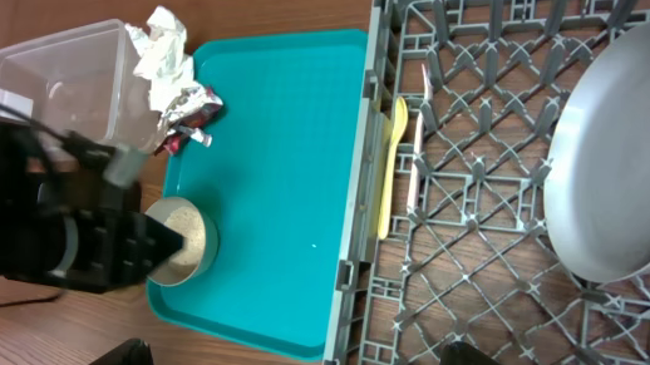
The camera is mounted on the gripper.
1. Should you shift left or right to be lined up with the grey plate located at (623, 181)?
Confirmed: right.
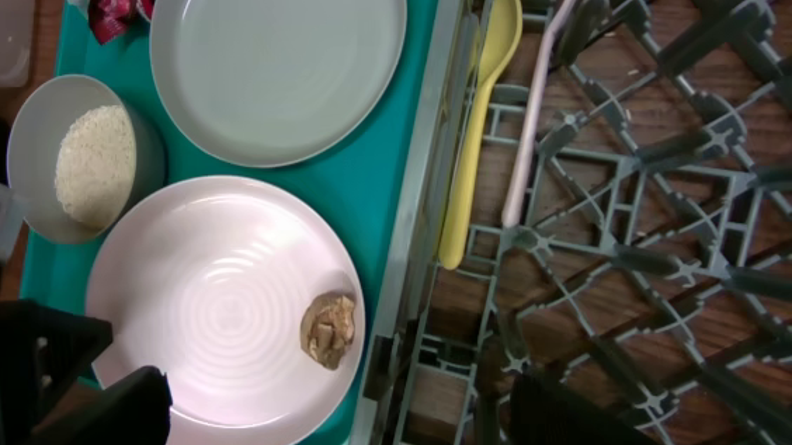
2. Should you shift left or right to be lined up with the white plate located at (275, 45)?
Confirmed: left.
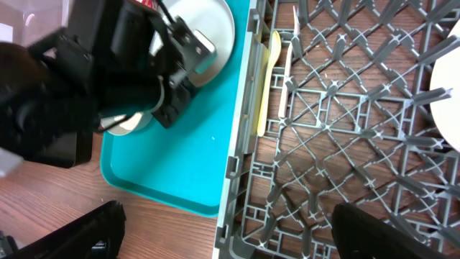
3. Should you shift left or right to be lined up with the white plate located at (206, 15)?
Confirmed: left.
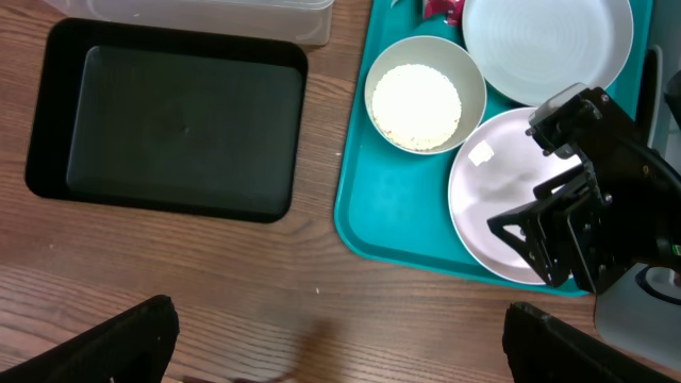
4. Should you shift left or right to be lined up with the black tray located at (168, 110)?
Confirmed: left.
